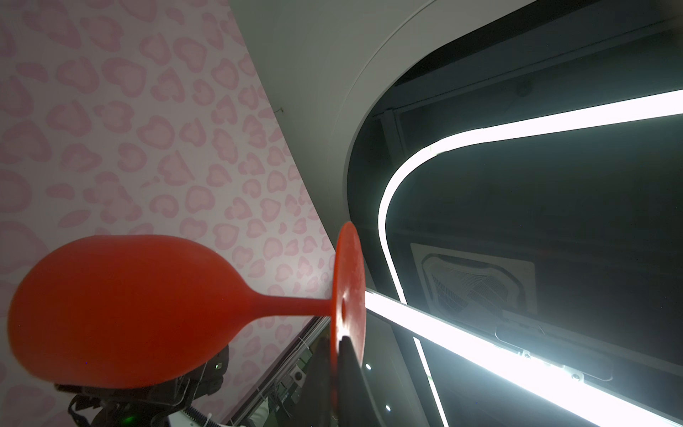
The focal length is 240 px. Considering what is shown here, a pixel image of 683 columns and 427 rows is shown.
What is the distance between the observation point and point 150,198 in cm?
56.4

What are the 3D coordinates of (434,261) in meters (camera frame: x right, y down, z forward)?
(1.013, 0.447, 2.369)

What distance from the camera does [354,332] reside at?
4.45 inches

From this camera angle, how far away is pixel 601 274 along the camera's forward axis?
1.524 m

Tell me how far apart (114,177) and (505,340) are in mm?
918

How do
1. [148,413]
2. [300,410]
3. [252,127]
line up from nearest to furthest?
1. [300,410]
2. [148,413]
3. [252,127]

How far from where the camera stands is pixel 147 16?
1.746ft

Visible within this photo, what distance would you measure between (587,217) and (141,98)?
230.5 cm

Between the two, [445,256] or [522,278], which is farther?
[445,256]

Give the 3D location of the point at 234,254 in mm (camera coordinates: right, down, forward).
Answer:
(-286, 111, 703)

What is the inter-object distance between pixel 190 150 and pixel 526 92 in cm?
205.3

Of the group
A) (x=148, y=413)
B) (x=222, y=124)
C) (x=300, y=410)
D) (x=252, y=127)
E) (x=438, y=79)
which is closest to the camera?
(x=300, y=410)

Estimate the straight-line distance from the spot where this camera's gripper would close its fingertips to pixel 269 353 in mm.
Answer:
814

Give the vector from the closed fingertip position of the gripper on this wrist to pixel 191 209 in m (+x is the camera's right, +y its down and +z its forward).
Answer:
(-0.364, -0.062, 0.527)

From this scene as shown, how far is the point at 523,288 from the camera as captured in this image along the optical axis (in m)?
1.882

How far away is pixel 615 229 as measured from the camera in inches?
57.23

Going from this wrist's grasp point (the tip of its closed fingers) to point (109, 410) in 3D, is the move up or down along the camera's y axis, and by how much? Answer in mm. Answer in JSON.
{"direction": "down", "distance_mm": 143}

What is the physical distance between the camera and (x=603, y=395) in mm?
436

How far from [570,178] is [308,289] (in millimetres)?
1776

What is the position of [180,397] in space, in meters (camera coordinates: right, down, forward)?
(-0.135, 0.153, 0.212)

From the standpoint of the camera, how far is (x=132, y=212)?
544 mm

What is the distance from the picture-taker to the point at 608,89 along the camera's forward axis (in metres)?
1.360

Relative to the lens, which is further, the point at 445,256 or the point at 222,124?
the point at 445,256

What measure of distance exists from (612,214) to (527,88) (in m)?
0.888

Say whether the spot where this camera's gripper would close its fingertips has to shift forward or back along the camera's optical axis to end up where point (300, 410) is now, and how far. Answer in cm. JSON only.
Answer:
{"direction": "back", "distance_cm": 3.3}

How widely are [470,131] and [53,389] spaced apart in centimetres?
183.3

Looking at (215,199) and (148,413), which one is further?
(215,199)
